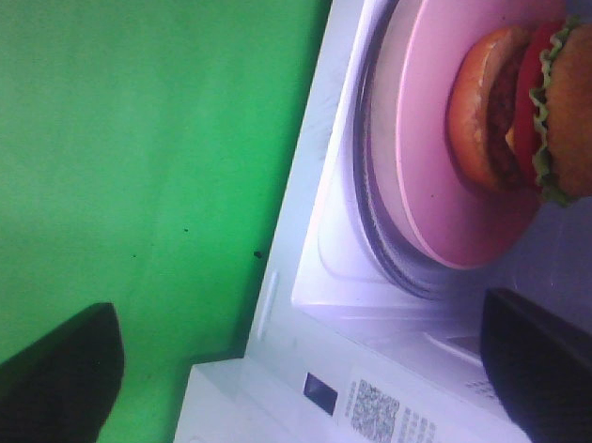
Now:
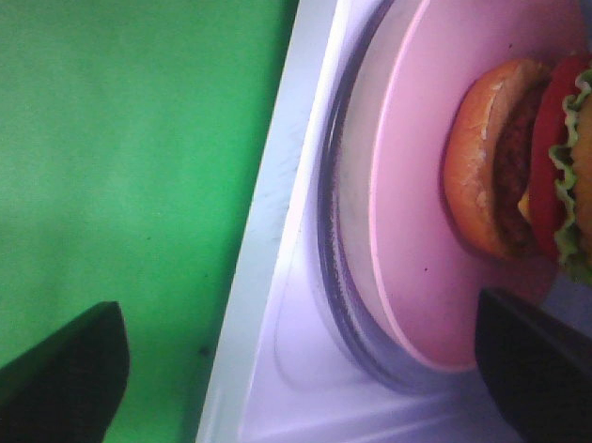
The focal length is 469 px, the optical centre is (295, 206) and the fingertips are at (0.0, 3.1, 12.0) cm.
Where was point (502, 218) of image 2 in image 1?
[493, 151]
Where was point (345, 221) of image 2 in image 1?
[376, 138]
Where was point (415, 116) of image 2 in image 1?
[427, 68]
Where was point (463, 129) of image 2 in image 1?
[465, 79]
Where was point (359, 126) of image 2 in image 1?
[389, 65]
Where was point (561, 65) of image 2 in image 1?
[540, 28]
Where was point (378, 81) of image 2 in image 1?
[403, 31]
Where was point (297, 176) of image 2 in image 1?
[338, 110]
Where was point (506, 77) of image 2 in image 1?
[499, 39]
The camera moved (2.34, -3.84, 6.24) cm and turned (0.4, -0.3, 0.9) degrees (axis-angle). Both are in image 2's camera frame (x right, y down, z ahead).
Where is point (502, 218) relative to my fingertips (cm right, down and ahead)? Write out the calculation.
Match in image 1: (493, 151)
Lens distortion: small
Corrected for the turn = (493, 151) rotated by (-0.4, 0.3, -0.9) degrees = (495, 151)
Disparity in y = 151 - 218 = -67 px
Pixels from centre = 151 - 206 = -55 px
Depth = (focal length · move down - pixels from centre · move ahead) / disparity = (469 · (-3.84) - (-55) · 6.24) / (-67) = (-1800.96 - (-343.2)) / (-67) = -1457.76 / (-67) = 21.8 cm
Right of the camera = (x - centre x) · depth / focal length = (502 - 295) · 21.8 / 469 = 9.6 cm
Down from the camera = (y - centre y) · depth / focal length = (218 - 206) · 21.8 / 469 = 0.6 cm
From the fingertips = (right, down, depth) - fingertips = (9.6, 0.6, 21.8) - (0.0, 3.1, 12.0) = (9.6, -2.5, 9.8) cm
Between the fingers? no
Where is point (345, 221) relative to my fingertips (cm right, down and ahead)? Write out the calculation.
Match in image 1: (376, 138)
Lens distortion: small
Corrected for the turn = (376, 138) rotated by (-0.4, 0.3, -0.9) degrees = (377, 140)
Disparity in y = 140 - 221 = -81 px
Pixels from centre = 140 - 206 = -66 px
Depth = (focal length · move down - pixels from centre · move ahead) / disparity = (469 · (-3.84) - (-66) · 6.24) / (-81) = (-1800.96 - (-411.84)) / (-81) = -1389.12 / (-81) = 17.1 cm
Right of the camera = (x - centre x) · depth / focal length = (345 - 295) · 17.1 / 469 = 1.8 cm
Down from the camera = (y - centre y) · depth / focal length = (221 - 206) · 17.1 / 469 = 0.5 cm
From the fingertips = (right, down, depth) - fingertips = (1.8, 0.5, 17.1) - (0.0, 3.1, 12.0) = (1.8, -2.6, 5.1) cm
Between the fingers? no
